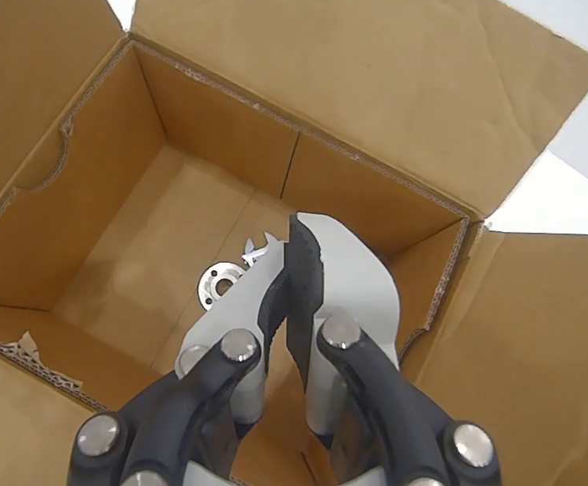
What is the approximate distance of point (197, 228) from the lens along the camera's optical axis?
41.4 cm

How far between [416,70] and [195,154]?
0.866ft

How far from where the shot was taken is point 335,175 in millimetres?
331

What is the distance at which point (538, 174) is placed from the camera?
481mm

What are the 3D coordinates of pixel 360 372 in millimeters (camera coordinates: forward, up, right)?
(81, -28, 14)

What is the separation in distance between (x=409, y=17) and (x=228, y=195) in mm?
256

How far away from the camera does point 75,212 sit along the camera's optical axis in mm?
334

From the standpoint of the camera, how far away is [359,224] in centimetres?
39.6

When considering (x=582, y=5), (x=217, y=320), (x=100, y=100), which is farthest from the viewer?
(x=582, y=5)

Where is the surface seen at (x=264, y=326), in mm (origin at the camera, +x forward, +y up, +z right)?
(102, -23, -9)

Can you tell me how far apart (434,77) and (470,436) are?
0.243 meters

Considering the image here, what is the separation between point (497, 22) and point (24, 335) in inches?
14.71

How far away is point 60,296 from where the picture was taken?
37.7 cm

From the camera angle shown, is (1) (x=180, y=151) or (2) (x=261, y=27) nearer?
(2) (x=261, y=27)

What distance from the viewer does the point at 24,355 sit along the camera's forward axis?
231 millimetres

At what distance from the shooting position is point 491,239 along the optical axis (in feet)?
0.868

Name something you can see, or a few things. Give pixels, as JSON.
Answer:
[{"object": "flange", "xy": [217, 283]}]

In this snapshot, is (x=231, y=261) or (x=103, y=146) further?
(x=231, y=261)
